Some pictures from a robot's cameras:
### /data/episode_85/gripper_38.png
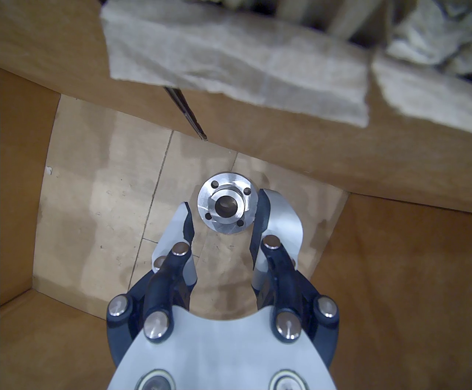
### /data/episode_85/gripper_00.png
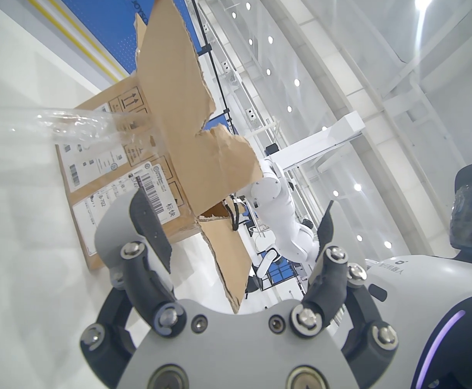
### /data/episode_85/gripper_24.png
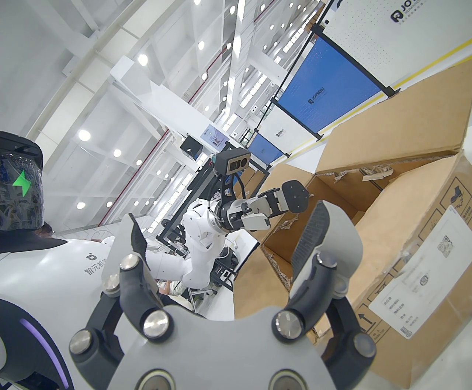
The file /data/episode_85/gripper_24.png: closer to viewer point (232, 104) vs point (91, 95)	point (91, 95)
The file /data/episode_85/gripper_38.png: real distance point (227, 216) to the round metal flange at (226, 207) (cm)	0.8
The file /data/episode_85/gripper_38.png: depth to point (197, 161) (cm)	16.8
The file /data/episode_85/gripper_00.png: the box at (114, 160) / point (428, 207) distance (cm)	600.7
